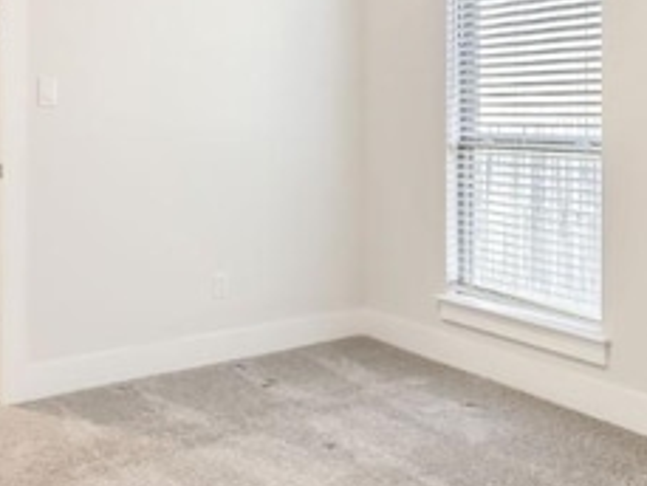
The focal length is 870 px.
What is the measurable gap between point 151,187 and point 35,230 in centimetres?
54

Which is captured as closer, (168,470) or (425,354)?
(168,470)

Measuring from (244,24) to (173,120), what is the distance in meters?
0.58

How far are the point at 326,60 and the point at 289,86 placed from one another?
254 mm

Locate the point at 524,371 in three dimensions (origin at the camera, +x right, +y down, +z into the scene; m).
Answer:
(0.83, 0.51, 3.70)

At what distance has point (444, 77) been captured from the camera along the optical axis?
3981 mm

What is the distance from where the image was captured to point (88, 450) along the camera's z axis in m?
3.15

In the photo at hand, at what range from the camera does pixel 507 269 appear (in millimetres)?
3833

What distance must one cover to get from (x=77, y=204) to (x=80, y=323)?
50 centimetres

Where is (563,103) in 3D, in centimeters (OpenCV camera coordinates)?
(97, -57, 344)

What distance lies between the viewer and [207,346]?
13.6 feet

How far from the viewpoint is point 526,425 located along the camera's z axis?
10.9 ft

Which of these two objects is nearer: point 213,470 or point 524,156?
point 213,470

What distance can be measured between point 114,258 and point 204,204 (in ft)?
1.58

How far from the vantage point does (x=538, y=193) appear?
11.9 ft

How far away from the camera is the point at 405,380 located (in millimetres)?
3880

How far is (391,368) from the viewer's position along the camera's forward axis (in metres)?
4.05

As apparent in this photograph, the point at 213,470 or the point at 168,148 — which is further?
the point at 168,148

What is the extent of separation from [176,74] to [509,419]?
6.67 feet

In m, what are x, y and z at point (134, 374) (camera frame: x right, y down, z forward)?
(-0.81, 0.54, 3.94)

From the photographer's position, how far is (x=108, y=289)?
152 inches
